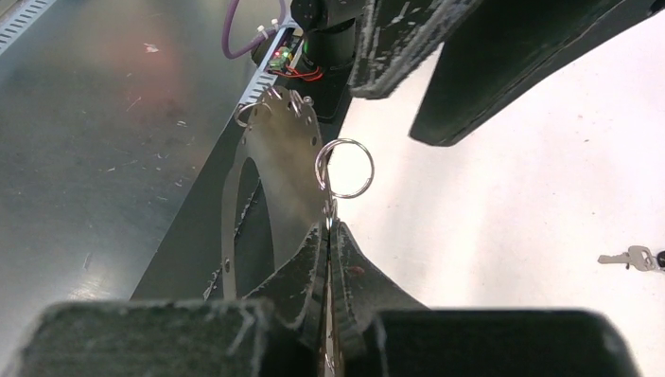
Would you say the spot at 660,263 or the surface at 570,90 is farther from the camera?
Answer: surface at 570,90
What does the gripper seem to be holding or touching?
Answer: a metal ring
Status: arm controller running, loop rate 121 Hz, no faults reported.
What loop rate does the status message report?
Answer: The reported loop rate is 121 Hz.
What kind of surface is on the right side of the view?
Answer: It is a plain, pale, whitish flat surface.
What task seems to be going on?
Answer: handling a small metal ring
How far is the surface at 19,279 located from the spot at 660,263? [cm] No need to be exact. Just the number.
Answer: 61
